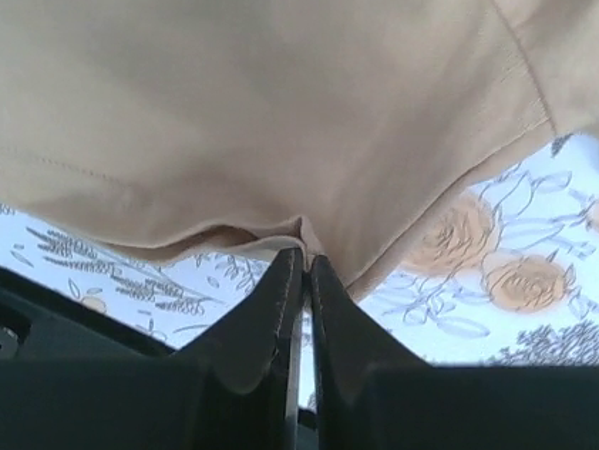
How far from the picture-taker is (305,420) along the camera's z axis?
106 mm

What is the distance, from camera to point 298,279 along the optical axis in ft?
0.40

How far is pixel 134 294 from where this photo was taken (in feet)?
0.73

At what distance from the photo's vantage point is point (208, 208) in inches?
7.24

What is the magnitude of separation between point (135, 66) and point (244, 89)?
1.24 inches

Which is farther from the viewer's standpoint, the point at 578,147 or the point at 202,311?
the point at 202,311

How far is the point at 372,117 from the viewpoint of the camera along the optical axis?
16.4 centimetres

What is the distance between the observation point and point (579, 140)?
15.8 centimetres

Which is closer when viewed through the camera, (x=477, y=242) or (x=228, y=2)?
(x=228, y=2)

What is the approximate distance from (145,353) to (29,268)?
6.1cm

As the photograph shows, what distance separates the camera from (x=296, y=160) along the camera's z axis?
174 millimetres

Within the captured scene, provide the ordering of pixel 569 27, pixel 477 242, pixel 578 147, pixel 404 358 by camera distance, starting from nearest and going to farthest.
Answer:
pixel 404 358 < pixel 569 27 < pixel 578 147 < pixel 477 242

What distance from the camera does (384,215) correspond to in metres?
0.18

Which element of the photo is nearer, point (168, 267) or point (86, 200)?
point (86, 200)

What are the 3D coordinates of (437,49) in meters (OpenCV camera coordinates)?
(0.037, -0.048, 0.148)

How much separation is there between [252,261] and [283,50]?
3.12 inches

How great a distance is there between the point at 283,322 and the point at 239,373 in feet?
0.08

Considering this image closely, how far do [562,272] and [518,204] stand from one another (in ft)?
0.11

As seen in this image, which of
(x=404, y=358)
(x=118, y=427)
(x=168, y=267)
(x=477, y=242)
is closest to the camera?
(x=118, y=427)

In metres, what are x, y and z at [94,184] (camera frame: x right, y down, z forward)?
(-0.068, -0.013, 0.184)

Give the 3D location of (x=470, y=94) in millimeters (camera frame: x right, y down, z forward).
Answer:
(47, -36, 152)

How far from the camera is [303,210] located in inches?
7.23
